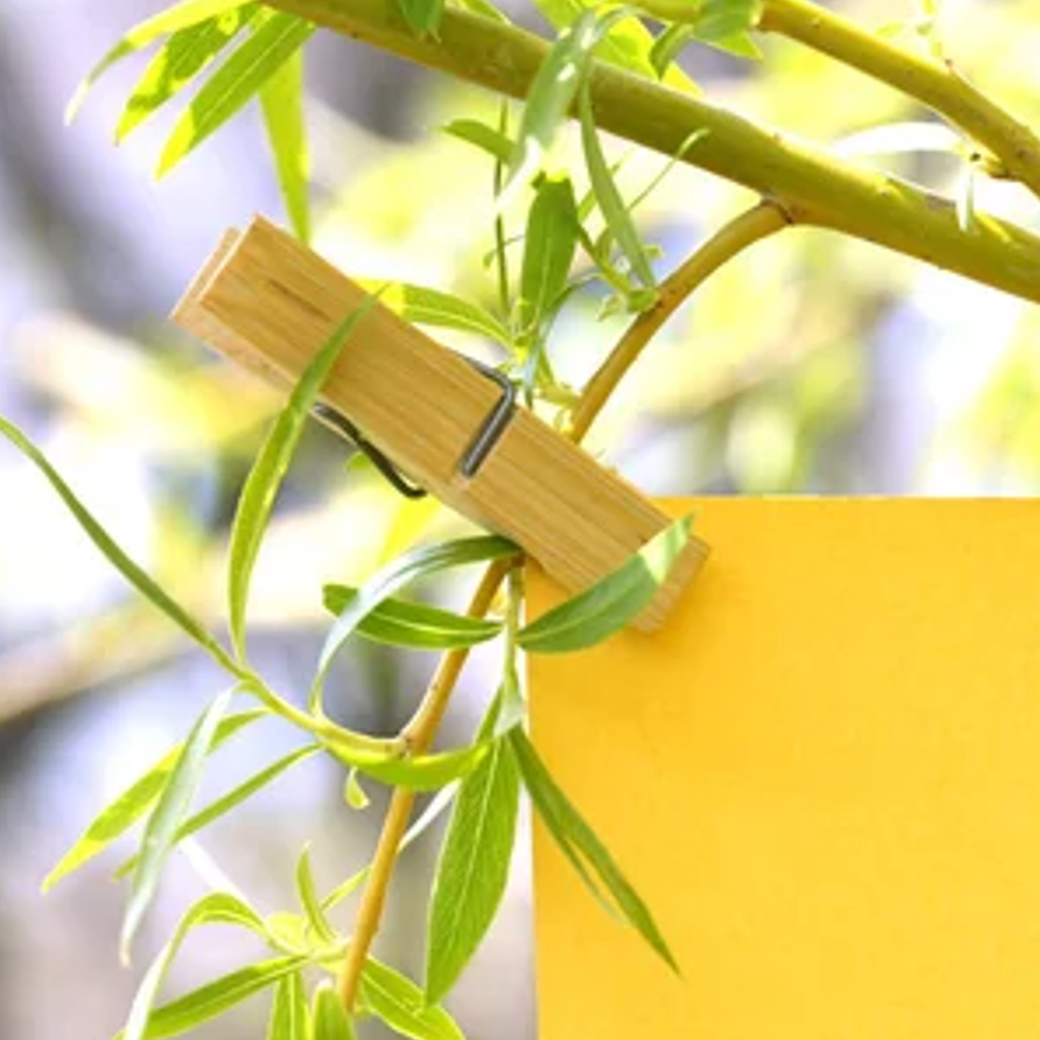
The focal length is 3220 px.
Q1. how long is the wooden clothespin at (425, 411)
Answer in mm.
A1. About 70 mm.

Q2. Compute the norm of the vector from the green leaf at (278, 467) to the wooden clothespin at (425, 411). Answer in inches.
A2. About 1.1 in.

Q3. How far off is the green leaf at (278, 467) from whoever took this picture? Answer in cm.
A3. About 37.1 cm.

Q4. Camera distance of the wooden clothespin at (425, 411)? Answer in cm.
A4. About 39.3 cm.

